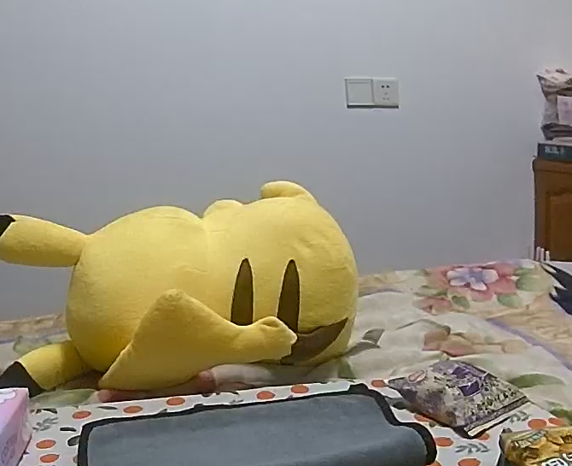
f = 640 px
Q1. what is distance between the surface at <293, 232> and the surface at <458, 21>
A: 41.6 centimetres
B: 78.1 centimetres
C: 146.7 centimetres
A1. C

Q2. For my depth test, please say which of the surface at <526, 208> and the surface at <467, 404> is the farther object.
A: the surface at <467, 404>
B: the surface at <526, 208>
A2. B

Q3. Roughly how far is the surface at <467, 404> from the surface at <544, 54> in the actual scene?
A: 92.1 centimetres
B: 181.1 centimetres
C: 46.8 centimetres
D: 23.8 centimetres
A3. B

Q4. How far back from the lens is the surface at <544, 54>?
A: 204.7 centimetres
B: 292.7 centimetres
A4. A

